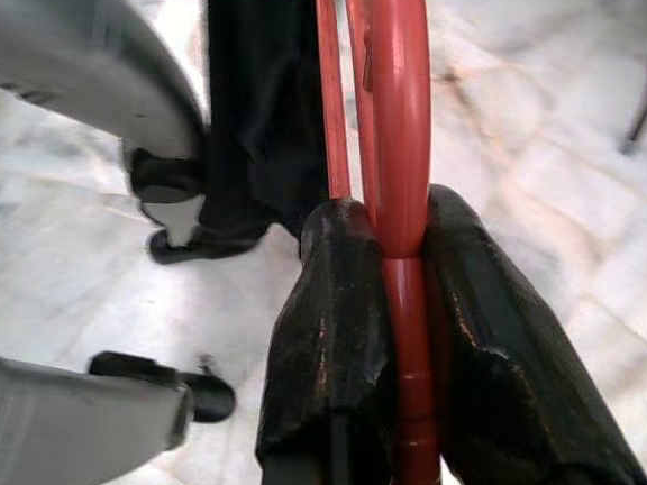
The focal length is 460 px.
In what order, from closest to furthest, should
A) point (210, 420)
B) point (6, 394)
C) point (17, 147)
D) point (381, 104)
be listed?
point (381, 104) < point (6, 394) < point (210, 420) < point (17, 147)

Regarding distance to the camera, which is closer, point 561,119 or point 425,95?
point 425,95

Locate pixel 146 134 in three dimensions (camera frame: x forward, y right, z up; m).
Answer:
(0.368, -0.145, 0.089)

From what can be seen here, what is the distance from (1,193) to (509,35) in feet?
3.645

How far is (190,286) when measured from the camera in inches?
30.90

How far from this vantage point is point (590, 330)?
826 mm

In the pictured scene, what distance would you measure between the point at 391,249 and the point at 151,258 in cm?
78.8

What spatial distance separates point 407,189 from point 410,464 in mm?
41

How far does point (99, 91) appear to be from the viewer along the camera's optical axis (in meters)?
0.305

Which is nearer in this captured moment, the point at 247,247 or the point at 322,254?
the point at 322,254

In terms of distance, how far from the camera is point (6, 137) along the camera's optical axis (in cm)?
87.4

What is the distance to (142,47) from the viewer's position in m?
0.311

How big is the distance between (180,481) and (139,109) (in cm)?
58.1

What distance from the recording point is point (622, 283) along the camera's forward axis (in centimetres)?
85.9

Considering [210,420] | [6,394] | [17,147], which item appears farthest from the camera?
[17,147]

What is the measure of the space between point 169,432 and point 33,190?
25.63 inches

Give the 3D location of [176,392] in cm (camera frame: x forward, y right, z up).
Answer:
(41.8, -13.4, -13.7)

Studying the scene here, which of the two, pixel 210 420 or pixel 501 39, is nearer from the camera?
pixel 210 420

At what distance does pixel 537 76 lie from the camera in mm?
984

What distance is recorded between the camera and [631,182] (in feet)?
3.032

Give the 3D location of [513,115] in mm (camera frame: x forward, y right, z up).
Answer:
(950, 412, 276)

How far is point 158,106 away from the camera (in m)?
0.348

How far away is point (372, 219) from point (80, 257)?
84.0 cm
